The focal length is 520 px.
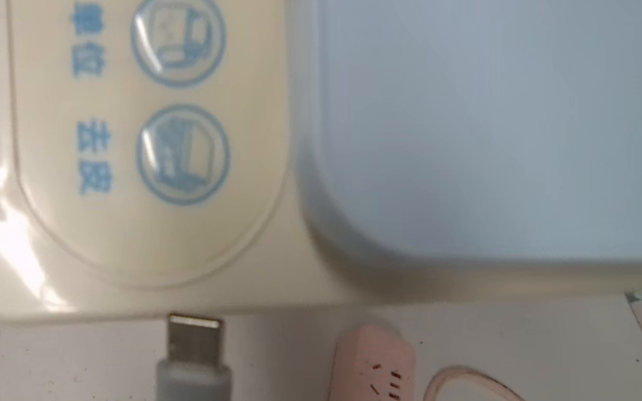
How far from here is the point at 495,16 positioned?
0.088m

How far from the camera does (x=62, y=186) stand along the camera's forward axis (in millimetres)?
73

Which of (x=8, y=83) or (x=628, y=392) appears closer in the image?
(x=8, y=83)

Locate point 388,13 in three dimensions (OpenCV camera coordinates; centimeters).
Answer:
(0.8, -2.4, 8.4)

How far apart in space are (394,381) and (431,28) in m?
0.275

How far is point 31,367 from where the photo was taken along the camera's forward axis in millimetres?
231

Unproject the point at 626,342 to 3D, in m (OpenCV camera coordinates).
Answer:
(0.255, 0.121, 0.525)

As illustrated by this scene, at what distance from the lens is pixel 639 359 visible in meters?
0.525

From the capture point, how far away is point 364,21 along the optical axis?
0.274 ft

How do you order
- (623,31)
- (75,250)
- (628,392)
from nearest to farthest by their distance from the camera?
(75,250)
(623,31)
(628,392)

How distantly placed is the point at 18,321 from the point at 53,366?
0.654 ft

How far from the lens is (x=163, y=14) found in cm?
8.1

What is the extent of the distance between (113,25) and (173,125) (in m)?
0.017

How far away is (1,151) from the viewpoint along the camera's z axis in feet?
0.232

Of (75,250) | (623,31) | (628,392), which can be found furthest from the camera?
(628,392)

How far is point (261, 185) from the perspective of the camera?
8.1 centimetres

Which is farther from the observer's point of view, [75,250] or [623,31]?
[623,31]

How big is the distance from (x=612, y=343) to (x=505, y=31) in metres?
0.497

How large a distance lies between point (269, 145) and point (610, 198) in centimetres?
4.9

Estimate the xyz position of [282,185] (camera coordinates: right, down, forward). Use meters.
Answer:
(-0.006, -0.002, 0.082)

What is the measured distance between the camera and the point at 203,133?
0.262 ft

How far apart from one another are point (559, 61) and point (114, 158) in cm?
6.6
